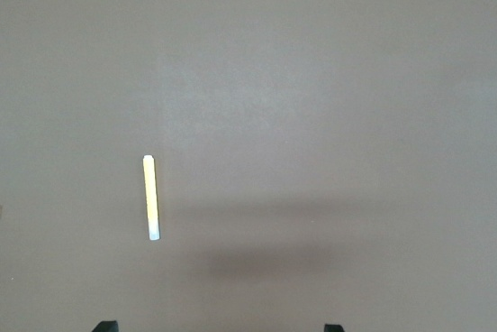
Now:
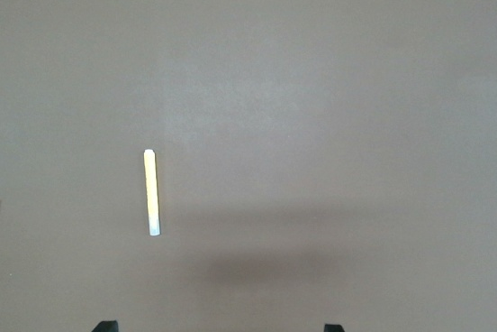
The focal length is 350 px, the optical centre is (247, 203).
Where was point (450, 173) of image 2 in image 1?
[446, 177]
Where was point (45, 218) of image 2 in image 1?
[46, 223]
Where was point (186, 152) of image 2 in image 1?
[185, 157]
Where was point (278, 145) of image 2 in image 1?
[276, 150]
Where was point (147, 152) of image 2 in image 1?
[146, 157]
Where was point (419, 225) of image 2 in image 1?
[415, 228]
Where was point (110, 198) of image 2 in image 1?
[110, 203]
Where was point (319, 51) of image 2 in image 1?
[316, 57]
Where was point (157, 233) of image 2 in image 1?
[156, 237]
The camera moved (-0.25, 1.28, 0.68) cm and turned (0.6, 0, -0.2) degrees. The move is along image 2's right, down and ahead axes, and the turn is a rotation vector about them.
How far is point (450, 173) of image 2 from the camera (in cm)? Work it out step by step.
Match in image 1: (446, 177)
Lens distortion: small
Corrected for the turn = (446, 177) rotated by (-0.6, 0, 0.2) degrees = (446, 181)
Shift in y = 181 − 173 = 8 px, too small to triangulate
Estimated depth ≈ 54.6 cm
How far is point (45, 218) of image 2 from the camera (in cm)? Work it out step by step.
Match in image 1: (46, 223)
Lens distortion: small
Corrected for the turn = (46, 223) rotated by (-0.6, 0, 0.2) degrees = (46, 226)
Shift in y = 226 − 218 = 8 px, too small to triangulate
Estimated depth ≈ 55.1 cm
